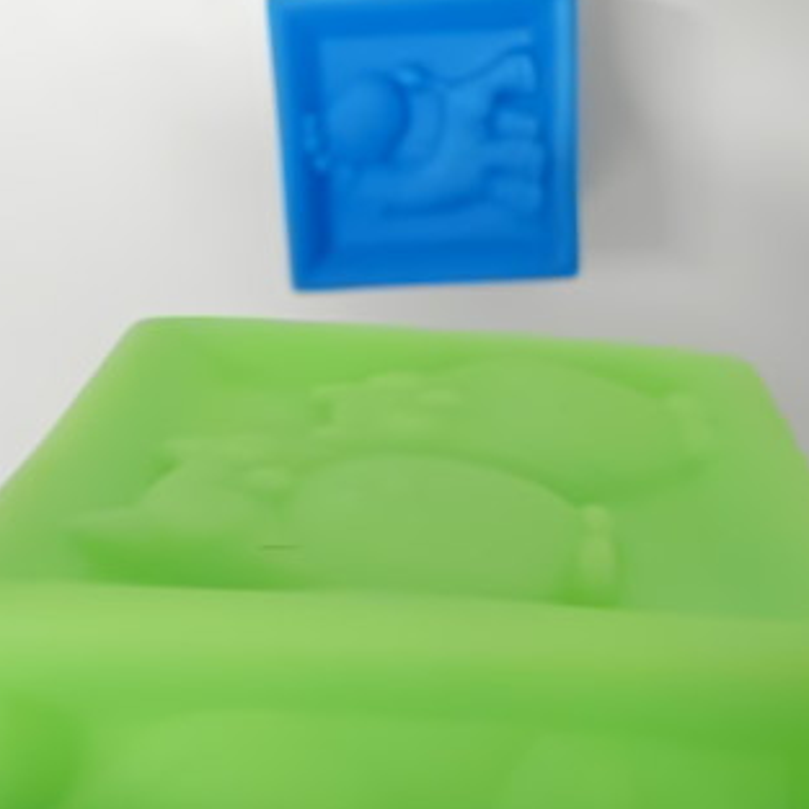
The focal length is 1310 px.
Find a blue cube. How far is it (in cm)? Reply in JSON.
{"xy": [425, 91], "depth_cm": 23.7}
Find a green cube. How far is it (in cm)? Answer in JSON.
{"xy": [368, 652], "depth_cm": 7.0}
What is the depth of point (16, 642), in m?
0.070
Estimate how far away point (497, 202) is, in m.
0.242
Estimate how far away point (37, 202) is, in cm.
28.9
